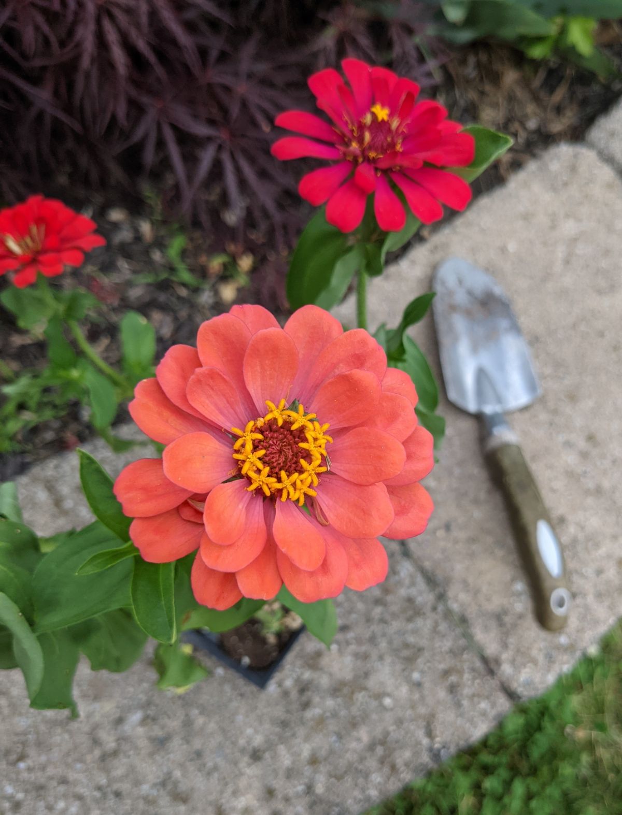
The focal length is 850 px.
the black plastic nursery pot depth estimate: 0.567 meters
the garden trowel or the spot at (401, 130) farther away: The garden trowel
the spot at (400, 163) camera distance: 0.425 meters
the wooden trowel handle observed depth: 0.602 meters
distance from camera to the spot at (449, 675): 0.631 meters
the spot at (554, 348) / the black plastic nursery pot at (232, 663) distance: 0.364 meters
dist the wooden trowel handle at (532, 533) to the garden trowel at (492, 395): 0.104 meters
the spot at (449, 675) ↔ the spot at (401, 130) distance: 0.395 meters
